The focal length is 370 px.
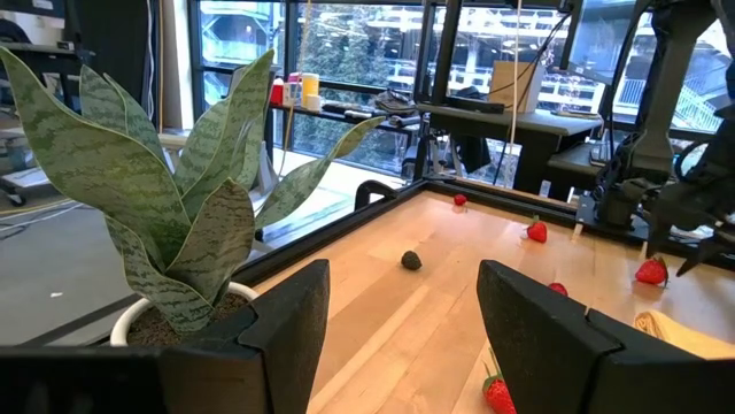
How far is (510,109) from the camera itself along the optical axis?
1.179 m

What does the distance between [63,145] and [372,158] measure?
3446 millimetres

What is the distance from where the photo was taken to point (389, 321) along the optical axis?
39.0cm

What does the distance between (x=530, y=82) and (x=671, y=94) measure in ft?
2.036

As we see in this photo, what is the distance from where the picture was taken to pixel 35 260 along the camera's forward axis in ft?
6.585

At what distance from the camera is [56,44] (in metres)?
2.587

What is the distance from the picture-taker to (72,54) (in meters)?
2.603

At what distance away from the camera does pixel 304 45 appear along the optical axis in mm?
3793

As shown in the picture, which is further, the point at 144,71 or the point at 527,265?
the point at 144,71

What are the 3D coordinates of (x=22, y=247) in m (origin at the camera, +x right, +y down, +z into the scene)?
(-2.010, 0.216, 2.117)

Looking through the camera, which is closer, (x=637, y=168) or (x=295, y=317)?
(x=295, y=317)

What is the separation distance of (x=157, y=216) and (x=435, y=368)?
0.861ft

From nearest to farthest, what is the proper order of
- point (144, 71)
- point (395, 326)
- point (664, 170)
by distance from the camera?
point (395, 326)
point (664, 170)
point (144, 71)

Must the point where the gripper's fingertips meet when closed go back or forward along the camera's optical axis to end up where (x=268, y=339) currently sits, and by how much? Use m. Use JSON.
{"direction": "back", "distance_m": 0.047}

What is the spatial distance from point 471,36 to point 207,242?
11.678ft

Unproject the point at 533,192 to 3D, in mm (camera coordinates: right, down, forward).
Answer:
(474, -51, 1082)

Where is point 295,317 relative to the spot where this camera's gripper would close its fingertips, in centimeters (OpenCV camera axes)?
(-2.5, 0.2, -3.5)

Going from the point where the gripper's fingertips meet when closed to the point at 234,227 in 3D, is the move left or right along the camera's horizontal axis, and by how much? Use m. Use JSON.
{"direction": "left", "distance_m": 0.080}

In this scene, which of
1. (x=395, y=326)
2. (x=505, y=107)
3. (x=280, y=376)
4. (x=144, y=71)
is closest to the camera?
(x=280, y=376)

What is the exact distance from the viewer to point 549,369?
0.069 m

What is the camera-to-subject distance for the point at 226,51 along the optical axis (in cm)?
417.6

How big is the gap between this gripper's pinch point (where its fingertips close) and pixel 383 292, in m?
0.339

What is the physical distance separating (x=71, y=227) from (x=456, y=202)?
270.3 centimetres

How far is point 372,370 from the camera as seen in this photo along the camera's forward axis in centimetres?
32.5

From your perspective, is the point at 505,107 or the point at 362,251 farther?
the point at 505,107

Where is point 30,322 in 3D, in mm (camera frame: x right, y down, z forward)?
(-1463, 482, 1578)

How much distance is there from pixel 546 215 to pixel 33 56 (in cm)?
346.1
